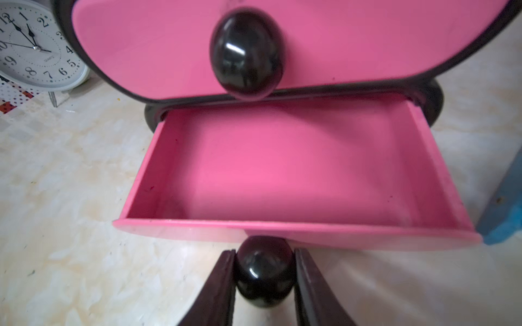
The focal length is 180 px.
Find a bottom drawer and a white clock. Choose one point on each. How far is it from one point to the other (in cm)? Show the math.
Bottom drawer: pixel (329, 171), depth ≈ 12.5 cm
White clock: pixel (62, 72), depth ≈ 27.1 cm
Difference in the image plane ≈ 36.7 cm
Depth difference = 27.1 - 12.5 = 14.6 cm
Straight-line distance = sqrt(difference in the image plane^2 + depth difference^2) = sqrt(36.7^2 + 14.6^2) = 39.5 cm
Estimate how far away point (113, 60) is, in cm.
9.6
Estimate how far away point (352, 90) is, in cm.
9.7
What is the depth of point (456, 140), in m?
0.14
